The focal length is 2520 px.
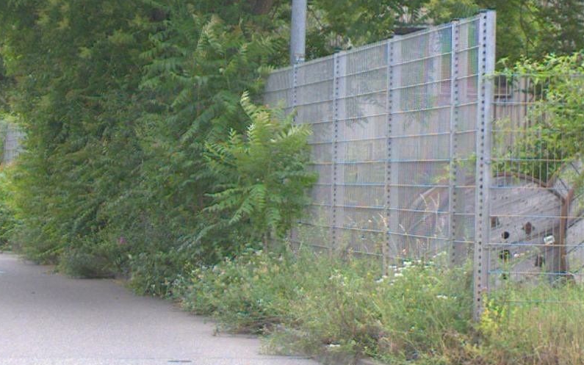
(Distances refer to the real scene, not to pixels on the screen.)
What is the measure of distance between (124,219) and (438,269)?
51.9 ft

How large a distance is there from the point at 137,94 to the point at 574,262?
1554cm

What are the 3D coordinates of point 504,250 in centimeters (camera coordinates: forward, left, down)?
(1797, -150, 48)

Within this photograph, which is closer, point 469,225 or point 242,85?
point 469,225

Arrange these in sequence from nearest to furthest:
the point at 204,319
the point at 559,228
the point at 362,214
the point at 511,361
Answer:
the point at 511,361
the point at 559,228
the point at 362,214
the point at 204,319

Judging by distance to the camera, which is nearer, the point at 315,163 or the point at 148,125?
the point at 315,163

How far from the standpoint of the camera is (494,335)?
18.0 m

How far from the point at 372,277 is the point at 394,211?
5.88 ft

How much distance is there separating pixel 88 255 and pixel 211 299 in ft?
29.8

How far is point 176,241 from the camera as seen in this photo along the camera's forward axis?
102 feet

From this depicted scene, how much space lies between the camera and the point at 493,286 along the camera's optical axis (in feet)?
59.4

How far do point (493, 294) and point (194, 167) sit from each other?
10.8 meters

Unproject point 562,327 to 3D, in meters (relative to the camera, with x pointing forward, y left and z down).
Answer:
(17.83, -1.90, 1.02)

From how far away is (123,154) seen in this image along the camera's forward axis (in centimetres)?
3547

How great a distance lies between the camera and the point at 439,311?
18.7 meters

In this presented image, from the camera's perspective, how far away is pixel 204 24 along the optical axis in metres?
35.6

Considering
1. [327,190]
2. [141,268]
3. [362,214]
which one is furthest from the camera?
[141,268]

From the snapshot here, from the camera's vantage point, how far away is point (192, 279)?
3000 centimetres

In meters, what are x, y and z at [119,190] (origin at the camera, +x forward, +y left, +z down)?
(34.71, 2.38, 0.11)

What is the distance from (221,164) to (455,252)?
887 centimetres

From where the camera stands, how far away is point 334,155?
2513cm

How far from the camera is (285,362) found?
69.7 feet
